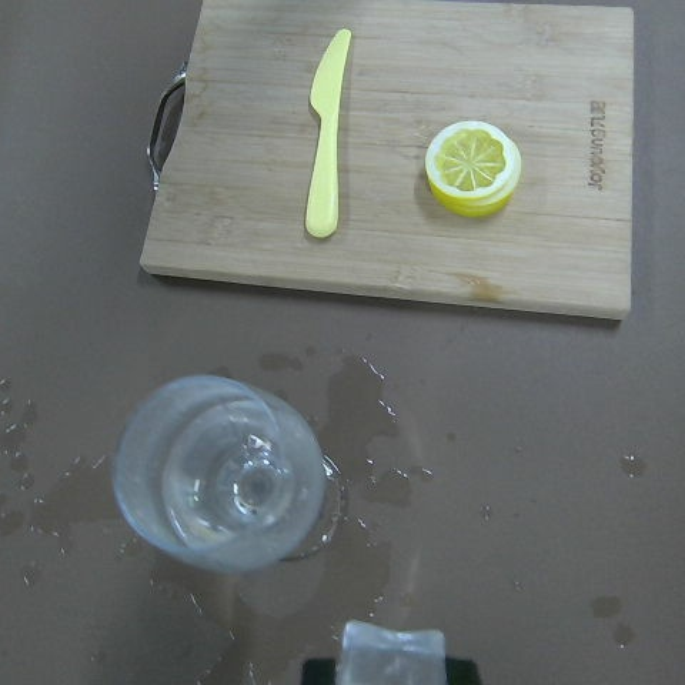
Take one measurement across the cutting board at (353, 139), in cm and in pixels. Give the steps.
Actual span: about 32.2 cm
Edge pixels: (180, 123), (630, 165)
Span in the image = sqrt((630 - 180)^2 + (165 - 123)^2) = 452 px
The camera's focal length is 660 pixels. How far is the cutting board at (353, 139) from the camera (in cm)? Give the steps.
Depth = focal length * actual span / span in the image = 660 * 32.2 / 452 = 47.0 cm
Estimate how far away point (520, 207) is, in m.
0.44
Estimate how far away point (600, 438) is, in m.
0.41
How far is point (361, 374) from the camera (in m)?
0.44
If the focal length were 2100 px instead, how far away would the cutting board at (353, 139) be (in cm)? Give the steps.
Depth = focal length * actual span / span in the image = 2100 * 32.2 / 452 = 149.6 cm
